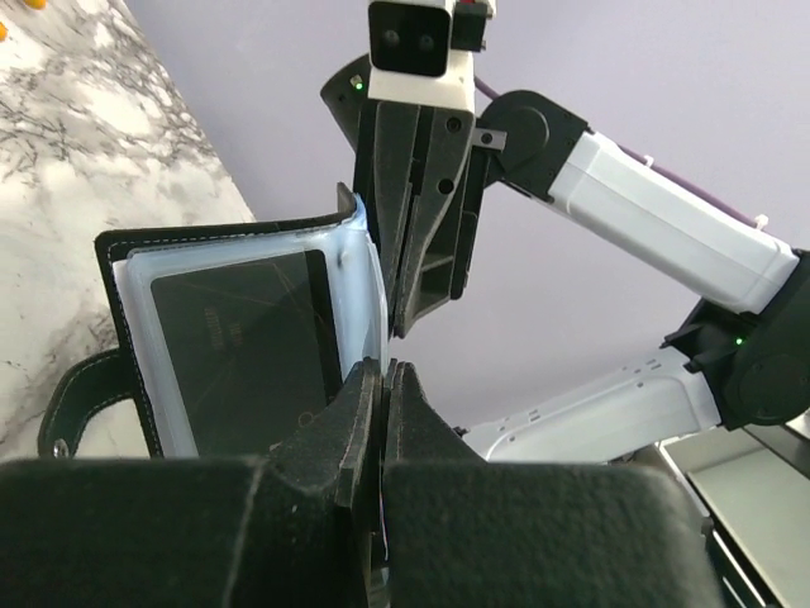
<question>Left or right of the claw is the black card?</question>
<answer>left</answer>
<question>Where along the depth axis is the black card, counting from the camera?</question>
<answer>6.6 inches</answer>
